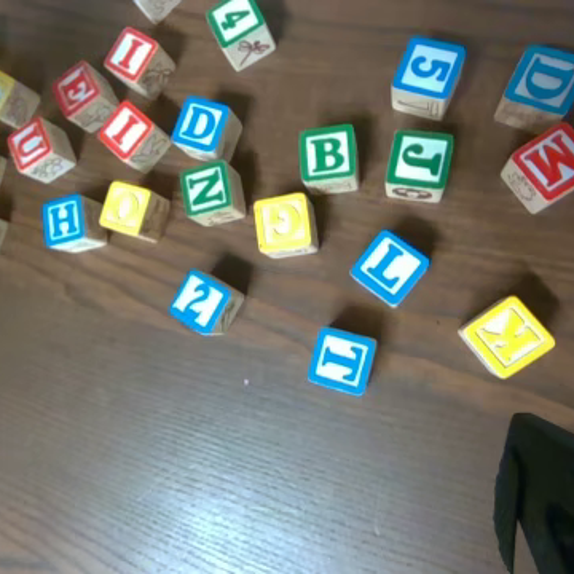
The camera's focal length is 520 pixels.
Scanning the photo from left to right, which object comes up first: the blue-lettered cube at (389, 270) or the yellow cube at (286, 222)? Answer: The yellow cube
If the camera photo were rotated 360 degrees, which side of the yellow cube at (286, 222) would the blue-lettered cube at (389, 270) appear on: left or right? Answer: Right
